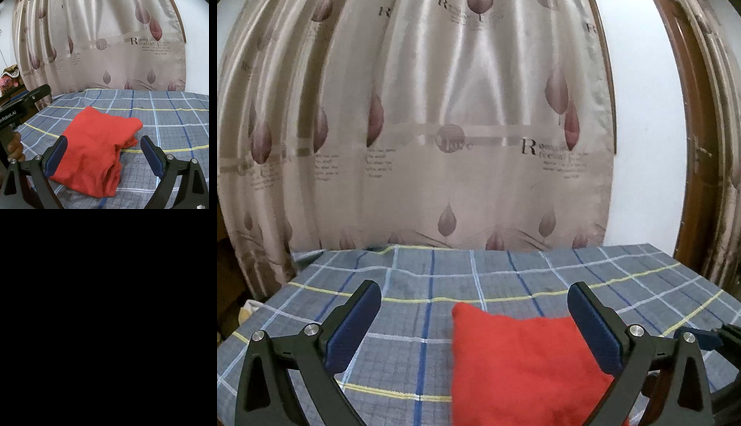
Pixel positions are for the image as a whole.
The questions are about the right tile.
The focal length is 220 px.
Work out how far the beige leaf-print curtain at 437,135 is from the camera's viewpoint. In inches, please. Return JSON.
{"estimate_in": 21.6}
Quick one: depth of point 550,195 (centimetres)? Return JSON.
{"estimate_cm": 59.5}
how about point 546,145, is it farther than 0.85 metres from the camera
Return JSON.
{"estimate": false}
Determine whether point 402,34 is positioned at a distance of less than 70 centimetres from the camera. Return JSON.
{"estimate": true}
